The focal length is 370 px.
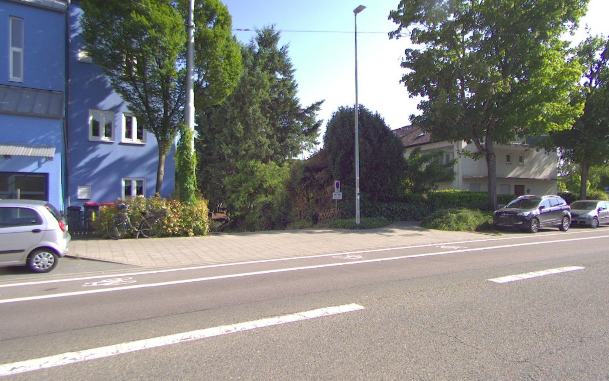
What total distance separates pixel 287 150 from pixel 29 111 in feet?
72.3

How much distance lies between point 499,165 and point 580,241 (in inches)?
956

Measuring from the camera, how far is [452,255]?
30.1 ft

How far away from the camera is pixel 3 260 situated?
25.1 ft

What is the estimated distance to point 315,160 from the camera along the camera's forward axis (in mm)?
22201

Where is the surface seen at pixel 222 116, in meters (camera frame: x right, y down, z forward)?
(-7.67, -6.63, 34.45)

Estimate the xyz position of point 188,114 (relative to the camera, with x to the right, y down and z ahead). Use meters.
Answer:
(-4.30, -2.72, 13.64)

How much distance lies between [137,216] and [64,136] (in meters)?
5.33

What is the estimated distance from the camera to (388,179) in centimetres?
2100

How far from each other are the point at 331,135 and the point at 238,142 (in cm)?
1248

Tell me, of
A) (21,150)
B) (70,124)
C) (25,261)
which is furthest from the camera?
(70,124)

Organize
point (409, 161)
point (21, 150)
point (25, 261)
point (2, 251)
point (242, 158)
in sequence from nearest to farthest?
1. point (2, 251)
2. point (25, 261)
3. point (21, 150)
4. point (409, 161)
5. point (242, 158)

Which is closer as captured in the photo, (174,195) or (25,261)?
(25,261)

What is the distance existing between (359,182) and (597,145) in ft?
53.9

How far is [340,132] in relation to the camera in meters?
20.5

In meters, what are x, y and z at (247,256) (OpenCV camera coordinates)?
(-1.55, 1.72, 9.99)

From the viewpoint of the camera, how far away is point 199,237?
41.2 ft

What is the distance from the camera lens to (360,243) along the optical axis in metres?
12.4

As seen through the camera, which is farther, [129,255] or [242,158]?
[242,158]

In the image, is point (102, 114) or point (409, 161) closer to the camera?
point (102, 114)

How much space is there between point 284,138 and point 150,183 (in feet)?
51.4

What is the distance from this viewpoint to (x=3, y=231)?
7.58 m

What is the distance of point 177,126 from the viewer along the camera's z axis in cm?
1355
